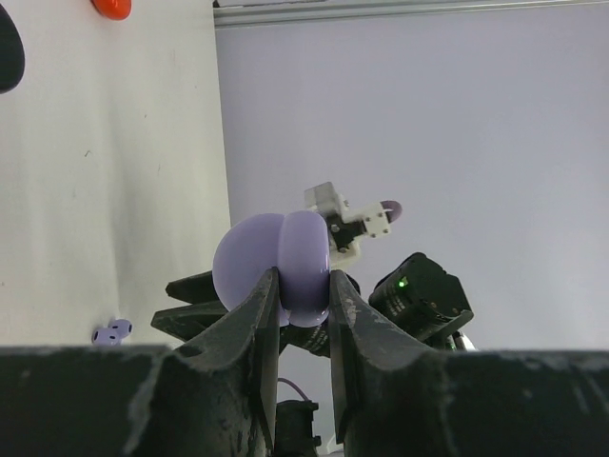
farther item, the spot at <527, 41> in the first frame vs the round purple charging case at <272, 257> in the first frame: The spot at <527, 41> in the first frame.
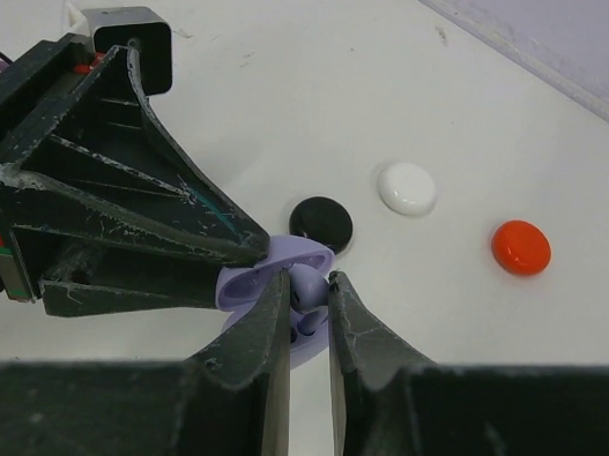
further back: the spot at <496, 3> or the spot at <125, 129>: The spot at <496, 3>.
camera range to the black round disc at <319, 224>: 33.7 cm.
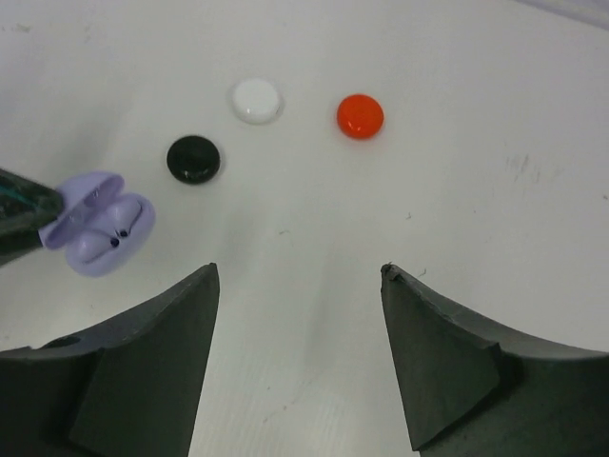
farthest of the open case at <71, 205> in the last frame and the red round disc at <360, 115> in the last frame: The red round disc.
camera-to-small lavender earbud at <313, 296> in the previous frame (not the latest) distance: 14.5 cm.
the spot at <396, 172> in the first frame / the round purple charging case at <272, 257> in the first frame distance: 72.6 cm.
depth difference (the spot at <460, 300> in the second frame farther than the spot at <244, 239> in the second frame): 19.7 cm.
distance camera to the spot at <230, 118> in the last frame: 38.0 cm.
